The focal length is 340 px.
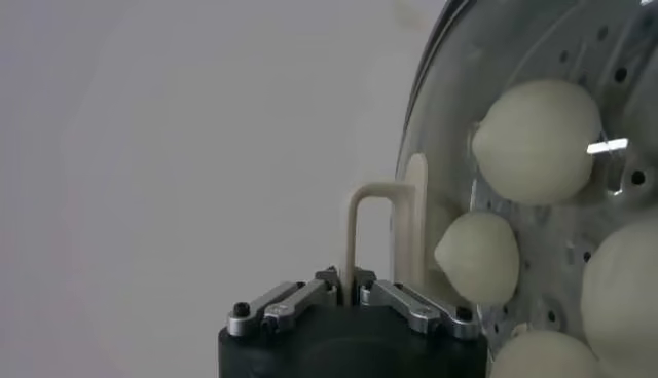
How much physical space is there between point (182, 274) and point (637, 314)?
0.54 metres

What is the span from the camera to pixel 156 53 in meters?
0.53

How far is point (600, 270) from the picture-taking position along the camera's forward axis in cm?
13.1

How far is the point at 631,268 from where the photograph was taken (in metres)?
0.12

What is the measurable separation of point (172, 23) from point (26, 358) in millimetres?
565

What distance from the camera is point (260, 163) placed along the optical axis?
1.748 ft

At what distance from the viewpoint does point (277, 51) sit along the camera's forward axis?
53.4 centimetres

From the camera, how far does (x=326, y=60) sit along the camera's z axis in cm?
53.7

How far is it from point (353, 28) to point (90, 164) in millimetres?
467

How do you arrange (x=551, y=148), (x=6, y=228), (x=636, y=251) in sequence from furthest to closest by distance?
(x=6, y=228), (x=551, y=148), (x=636, y=251)

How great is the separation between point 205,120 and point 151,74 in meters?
0.11

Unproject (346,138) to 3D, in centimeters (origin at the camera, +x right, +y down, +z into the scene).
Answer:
(2.6, -8.2, 53.5)

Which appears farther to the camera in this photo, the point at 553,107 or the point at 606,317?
the point at 553,107

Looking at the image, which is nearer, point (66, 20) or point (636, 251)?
point (636, 251)

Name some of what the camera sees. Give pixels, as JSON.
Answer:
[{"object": "glass", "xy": [444, 131]}]

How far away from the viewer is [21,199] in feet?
1.69

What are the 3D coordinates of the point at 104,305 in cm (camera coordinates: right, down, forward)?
(-35.4, 18.0, 52.4)

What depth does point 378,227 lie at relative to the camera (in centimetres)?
54.4
